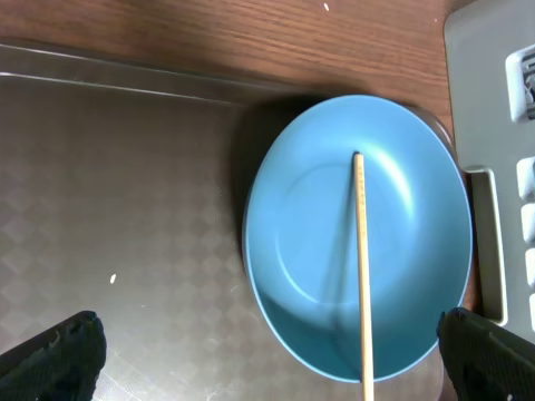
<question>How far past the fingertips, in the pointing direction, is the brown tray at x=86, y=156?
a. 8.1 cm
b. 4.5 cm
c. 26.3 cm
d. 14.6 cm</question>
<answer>d. 14.6 cm</answer>
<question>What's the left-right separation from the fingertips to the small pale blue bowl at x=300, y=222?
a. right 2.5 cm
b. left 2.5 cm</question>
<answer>a. right 2.5 cm</answer>
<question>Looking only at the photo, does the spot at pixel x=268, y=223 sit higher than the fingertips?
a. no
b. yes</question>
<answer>b. yes</answer>
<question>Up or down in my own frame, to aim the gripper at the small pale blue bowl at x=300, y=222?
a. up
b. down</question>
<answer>b. down</answer>
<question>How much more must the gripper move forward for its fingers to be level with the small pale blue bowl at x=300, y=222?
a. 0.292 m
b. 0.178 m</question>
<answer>b. 0.178 m</answer>
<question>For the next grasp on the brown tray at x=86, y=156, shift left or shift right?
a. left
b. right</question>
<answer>a. left</answer>
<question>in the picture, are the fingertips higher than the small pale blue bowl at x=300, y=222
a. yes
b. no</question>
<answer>b. no</answer>
